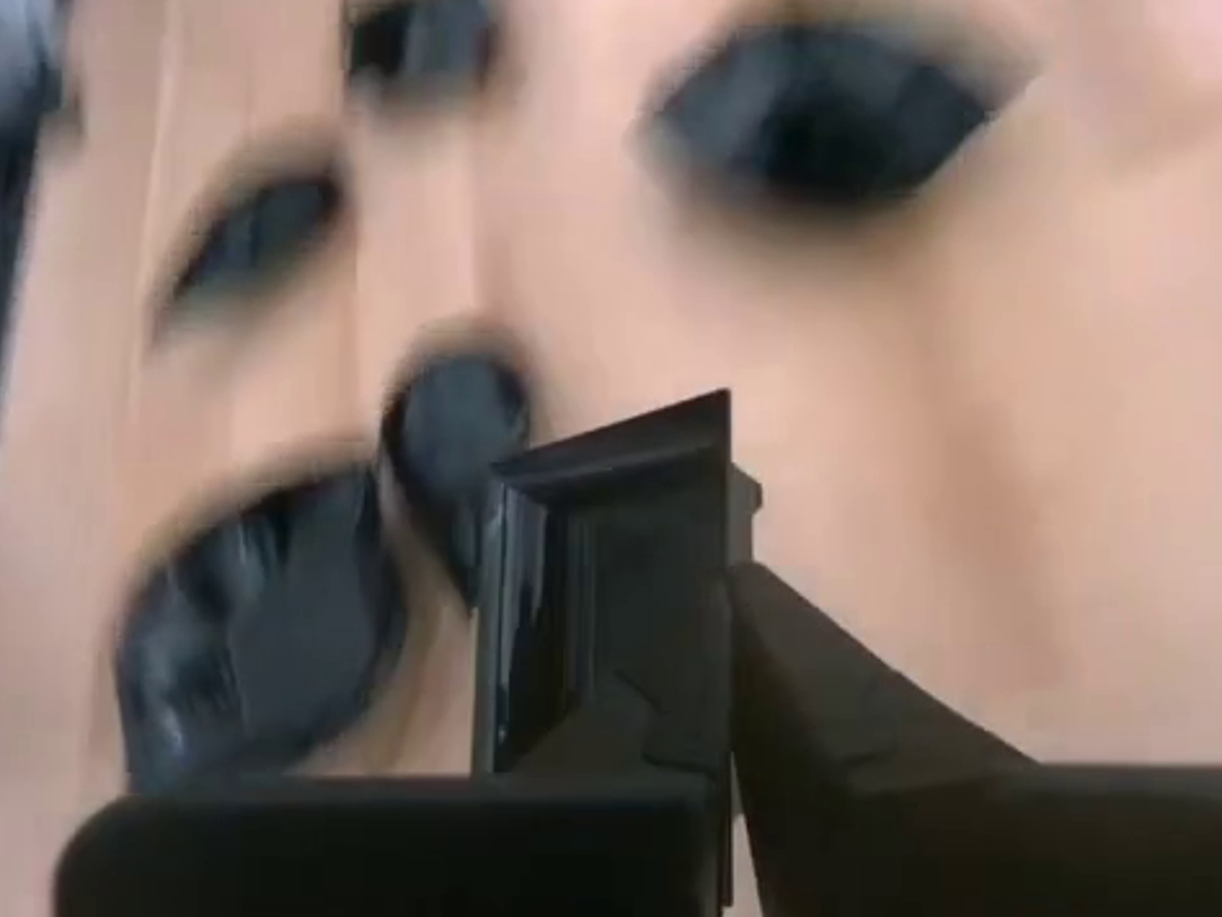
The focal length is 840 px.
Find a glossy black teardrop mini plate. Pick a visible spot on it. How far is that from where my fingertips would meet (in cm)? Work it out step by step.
Where the fingertips would meet: pixel (728, 602), depth ≈ 10.9 cm
Glossy black teardrop mini plate: pixel (817, 117), depth ≈ 25.2 cm
Ahead = object depth − fingertip depth = 25.2 − 10.9 = 14.3 cm
Right of the fingertips ≈ 4.1 cm
Down from the fingertips ≈ -12.2 cm
Straight-line distance = √(ahead² + right² + down²) = √(14.3² + 4.1² + (-12.2)²) = 19.2 cm
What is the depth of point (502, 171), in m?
0.297
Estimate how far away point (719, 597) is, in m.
0.092
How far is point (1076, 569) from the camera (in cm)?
20.9
